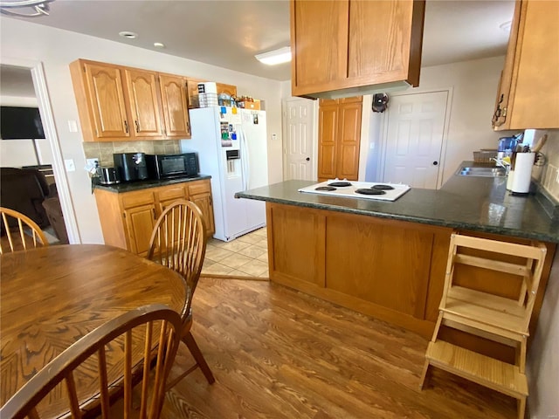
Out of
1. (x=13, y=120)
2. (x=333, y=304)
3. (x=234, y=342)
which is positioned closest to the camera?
(x=234, y=342)

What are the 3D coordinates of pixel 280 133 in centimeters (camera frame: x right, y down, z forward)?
(3, -156, 549)

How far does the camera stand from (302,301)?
2.28 m

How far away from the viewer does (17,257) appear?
4.66ft

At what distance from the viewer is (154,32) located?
2.72 meters

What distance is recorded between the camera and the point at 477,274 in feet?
5.02

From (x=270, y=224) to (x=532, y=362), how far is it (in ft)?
6.14

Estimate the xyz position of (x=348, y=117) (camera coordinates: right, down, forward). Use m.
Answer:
(1.18, -1.57, 4.59)

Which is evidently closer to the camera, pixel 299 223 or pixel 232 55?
pixel 299 223

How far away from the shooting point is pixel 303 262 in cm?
234

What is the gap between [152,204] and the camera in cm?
300

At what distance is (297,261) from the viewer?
238 cm

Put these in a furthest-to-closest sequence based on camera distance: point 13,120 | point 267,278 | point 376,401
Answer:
point 13,120 > point 267,278 > point 376,401

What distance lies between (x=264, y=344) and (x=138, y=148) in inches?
110

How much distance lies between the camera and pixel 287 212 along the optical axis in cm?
231

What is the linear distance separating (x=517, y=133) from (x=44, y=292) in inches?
208

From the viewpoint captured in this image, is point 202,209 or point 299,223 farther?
point 202,209

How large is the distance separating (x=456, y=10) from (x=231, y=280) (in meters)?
3.17

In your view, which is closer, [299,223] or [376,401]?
[376,401]

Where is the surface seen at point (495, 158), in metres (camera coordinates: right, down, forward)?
(2.85, -0.67, 3.55)

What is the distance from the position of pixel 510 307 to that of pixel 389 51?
1496 millimetres

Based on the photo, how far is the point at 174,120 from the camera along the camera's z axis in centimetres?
336

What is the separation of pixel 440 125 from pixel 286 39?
112 inches
